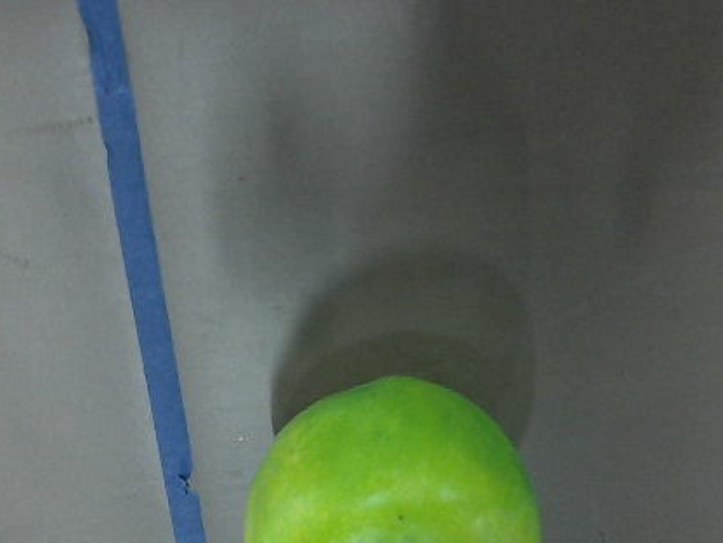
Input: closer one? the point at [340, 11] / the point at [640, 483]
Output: The point at [340, 11].
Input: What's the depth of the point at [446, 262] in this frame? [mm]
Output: Roughly 237 mm.
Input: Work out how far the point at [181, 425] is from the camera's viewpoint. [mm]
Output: Roughly 253 mm.
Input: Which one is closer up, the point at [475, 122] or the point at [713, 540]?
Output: The point at [475, 122].
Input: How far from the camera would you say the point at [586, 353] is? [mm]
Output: Roughly 249 mm.
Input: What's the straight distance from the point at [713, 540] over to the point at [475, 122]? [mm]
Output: Roughly 170 mm.
